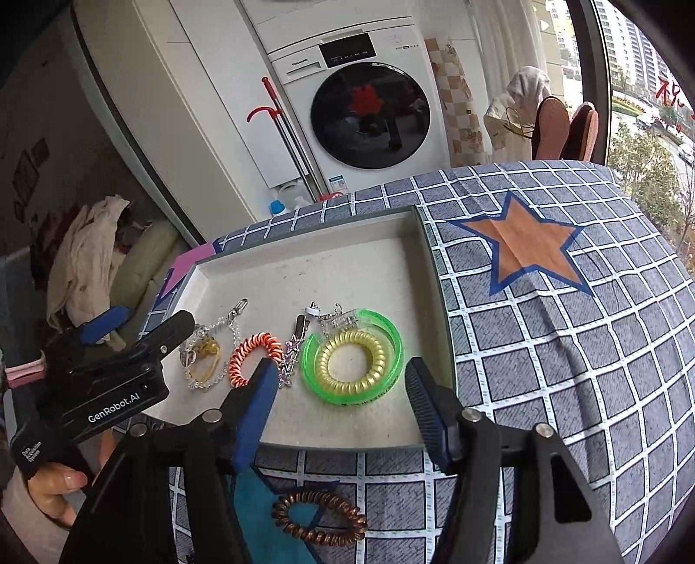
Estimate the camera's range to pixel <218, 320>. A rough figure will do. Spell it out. Twenty-six centimetres.
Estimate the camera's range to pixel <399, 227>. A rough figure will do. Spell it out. Twenty-six centimetres.
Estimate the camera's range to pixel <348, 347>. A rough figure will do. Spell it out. Twenty centimetres.
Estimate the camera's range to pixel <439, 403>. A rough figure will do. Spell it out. Eight centimetres.
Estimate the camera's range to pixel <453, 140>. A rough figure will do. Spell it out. One hundred one centimetres.
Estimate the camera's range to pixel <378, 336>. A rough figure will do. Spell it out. Nineteen centimetres.
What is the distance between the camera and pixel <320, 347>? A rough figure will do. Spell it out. Twenty centimetres.
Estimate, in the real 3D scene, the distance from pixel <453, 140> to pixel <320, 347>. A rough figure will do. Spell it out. One hundred twenty-four centimetres.
